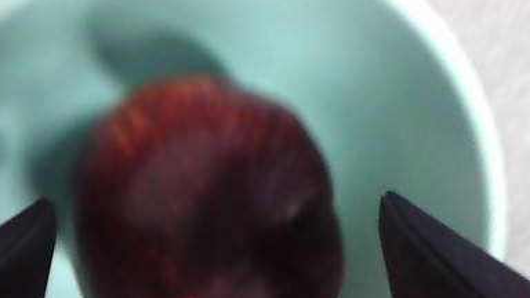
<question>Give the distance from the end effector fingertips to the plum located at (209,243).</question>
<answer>About 19 millimeters.</answer>
